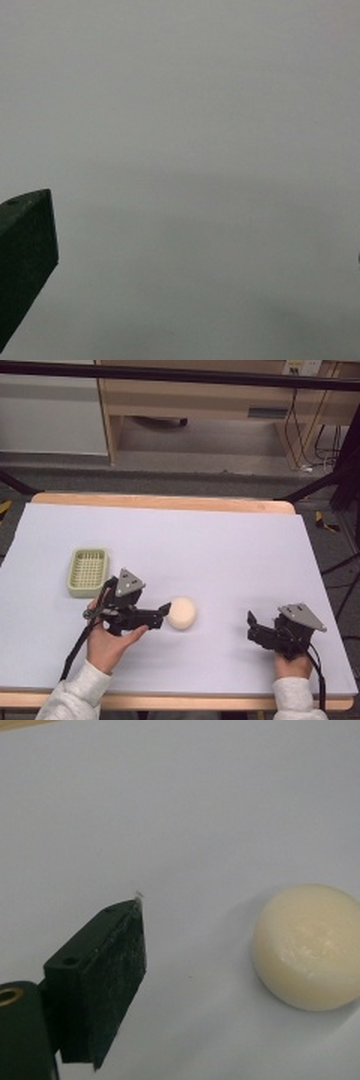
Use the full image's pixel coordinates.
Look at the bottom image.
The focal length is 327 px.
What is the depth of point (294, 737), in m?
0.36
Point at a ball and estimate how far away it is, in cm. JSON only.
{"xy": [315, 945], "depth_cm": 15.7}
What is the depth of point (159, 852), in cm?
23.2
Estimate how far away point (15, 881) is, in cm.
20.4
